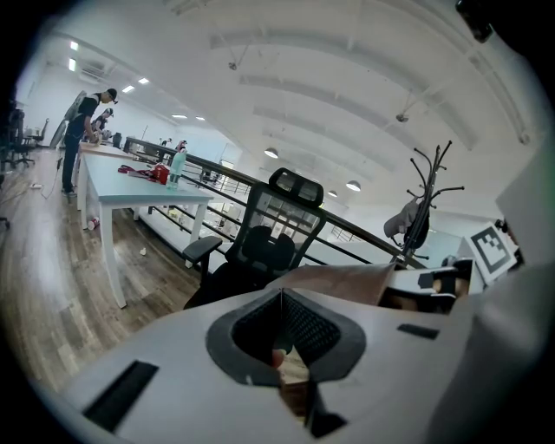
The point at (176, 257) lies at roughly one hundred eleven centimetres from the camera.
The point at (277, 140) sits four hundred thirty-nine centimetres from the camera.
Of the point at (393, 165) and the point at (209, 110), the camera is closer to the point at (209, 110).
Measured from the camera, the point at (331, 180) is four hundred ninety-three centimetres away.
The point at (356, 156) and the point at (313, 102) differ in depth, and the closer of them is the point at (313, 102).
